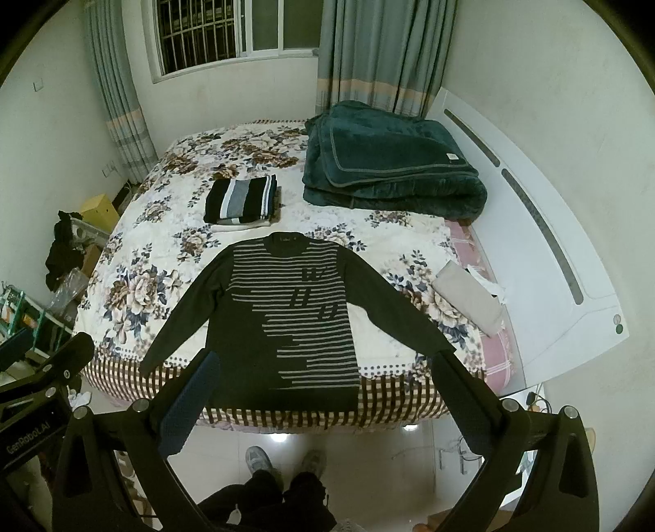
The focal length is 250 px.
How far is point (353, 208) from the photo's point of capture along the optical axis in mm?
1042

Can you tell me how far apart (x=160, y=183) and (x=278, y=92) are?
105.7cm

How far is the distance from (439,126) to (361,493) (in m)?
1.976

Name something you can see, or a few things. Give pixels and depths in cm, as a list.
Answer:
- white headboard [544,262]: 61.9 cm

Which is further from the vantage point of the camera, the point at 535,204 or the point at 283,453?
the point at 283,453

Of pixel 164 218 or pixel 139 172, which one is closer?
pixel 164 218

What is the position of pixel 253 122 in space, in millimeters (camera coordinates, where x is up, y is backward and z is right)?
(1084, -1519, -496)

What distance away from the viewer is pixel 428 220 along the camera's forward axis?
100.9 cm

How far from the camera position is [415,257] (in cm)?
90.3

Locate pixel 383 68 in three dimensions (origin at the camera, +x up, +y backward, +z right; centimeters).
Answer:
(140.7, -127.1, 40.0)

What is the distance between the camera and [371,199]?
995 millimetres

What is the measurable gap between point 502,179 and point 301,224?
34.22 inches

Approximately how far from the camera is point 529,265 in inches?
27.34

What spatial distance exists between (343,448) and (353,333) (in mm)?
667

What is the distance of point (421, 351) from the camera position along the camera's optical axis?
714 mm

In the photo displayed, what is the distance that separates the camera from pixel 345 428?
2.165 feet

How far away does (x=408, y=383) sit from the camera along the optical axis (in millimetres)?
667

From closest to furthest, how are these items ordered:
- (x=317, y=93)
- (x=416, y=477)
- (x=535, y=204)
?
(x=535, y=204) → (x=416, y=477) → (x=317, y=93)
